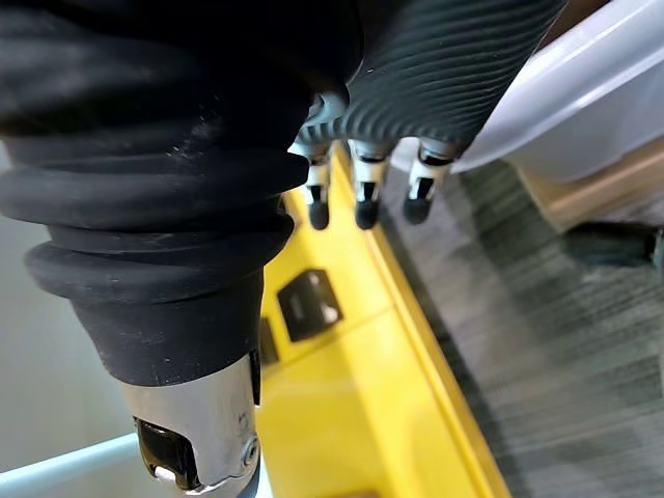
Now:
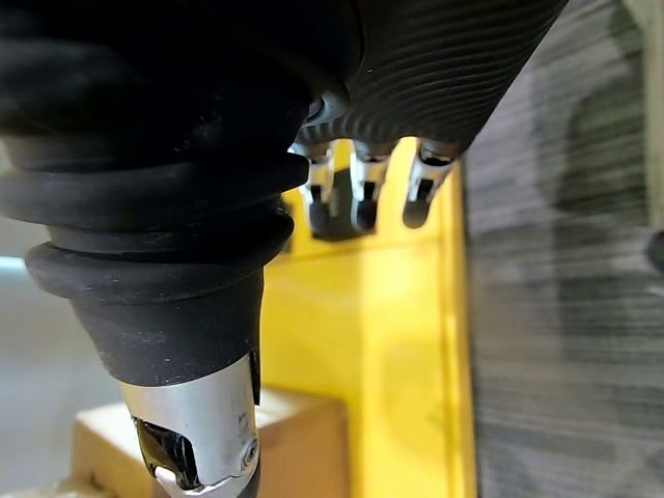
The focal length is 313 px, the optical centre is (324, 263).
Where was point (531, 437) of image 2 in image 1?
[562, 451]
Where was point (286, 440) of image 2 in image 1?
out of view
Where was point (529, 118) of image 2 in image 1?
hidden
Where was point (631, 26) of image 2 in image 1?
hidden
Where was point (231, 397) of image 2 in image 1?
on the gripper
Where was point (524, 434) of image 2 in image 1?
[555, 451]
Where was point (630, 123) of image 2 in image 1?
[502, 158]
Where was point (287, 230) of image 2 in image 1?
on the gripper
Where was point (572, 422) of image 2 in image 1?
[588, 422]
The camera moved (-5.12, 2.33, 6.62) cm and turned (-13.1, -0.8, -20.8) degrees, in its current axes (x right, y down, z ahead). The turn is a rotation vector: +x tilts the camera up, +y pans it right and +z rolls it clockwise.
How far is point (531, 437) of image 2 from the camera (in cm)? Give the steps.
Same point in image 1: (562, 451)
Lens distortion: small
Corrected for the turn = (562, 451) rotated by (13.1, 0.8, 20.8) degrees = (478, 428)
Parallax in x = 478 - 531 = -53 px
Pixels from centre = 478 - 324 = 154 px
Depth = (focal length * move right - pixels from centre * move ahead) / parallax = (313 * (-5.12) - 154 * 6.62) / (-53) = (-1602.56 - 1019.48) / (-53) = -2622.04 / (-53) = 49.5 cm
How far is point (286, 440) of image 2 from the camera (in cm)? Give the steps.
Same point in image 1: out of view, so can't triangulate
Depth by eye: about 38.4 cm
